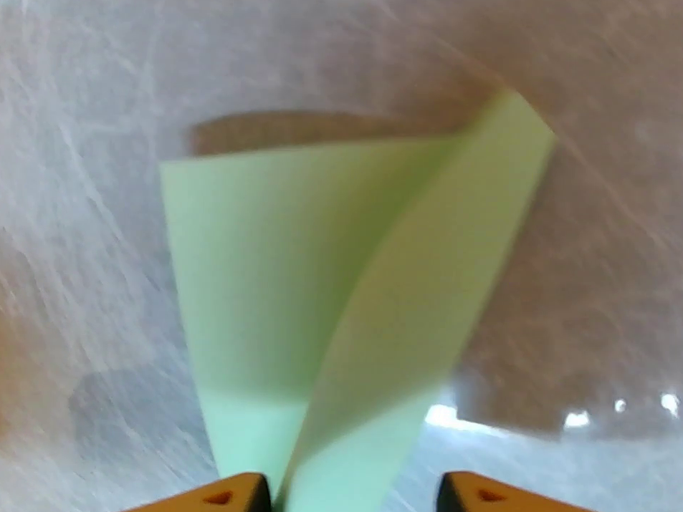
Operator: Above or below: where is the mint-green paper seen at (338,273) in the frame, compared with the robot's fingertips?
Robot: The mint-green paper seen at (338,273) appears above the robot's fingertips in the frame.
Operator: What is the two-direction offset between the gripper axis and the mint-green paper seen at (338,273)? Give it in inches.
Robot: It's 0.1 in to the left and 1.2 in up.
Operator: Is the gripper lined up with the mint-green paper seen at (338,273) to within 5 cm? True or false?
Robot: True
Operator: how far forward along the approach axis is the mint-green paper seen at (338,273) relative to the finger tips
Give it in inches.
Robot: 1.3 in from the fingertips.
